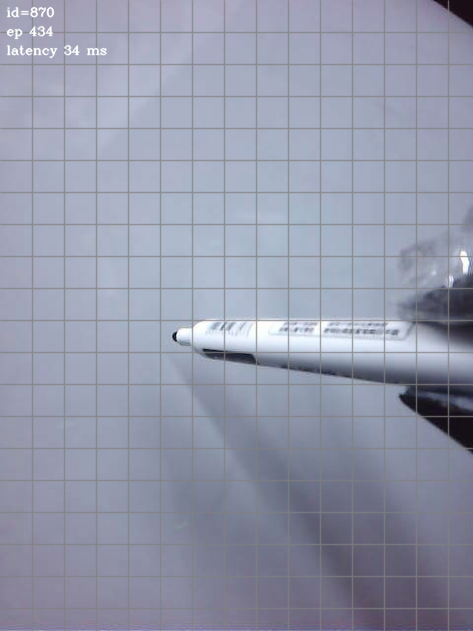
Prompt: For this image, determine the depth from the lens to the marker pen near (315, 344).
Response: The depth is 4.2 in.

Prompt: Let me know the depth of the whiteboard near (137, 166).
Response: Somewhere near 8.8 in.

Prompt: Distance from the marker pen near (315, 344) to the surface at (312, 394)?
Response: Somewhere around 7.8 in.

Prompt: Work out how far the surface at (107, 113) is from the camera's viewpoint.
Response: 8.4 in, roughly.

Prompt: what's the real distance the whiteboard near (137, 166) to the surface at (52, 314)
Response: Close to 3.3 in.

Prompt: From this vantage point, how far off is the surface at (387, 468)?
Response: 13.5 in or so.

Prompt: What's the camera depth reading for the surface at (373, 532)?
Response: The surface at (373, 532) sits about 13.7 in away.

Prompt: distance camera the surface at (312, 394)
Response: Estimated at 11.6 in.

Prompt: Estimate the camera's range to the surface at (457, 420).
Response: About 3.1 in from the camera.

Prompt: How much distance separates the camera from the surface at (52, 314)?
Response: Maybe 8.5 in.

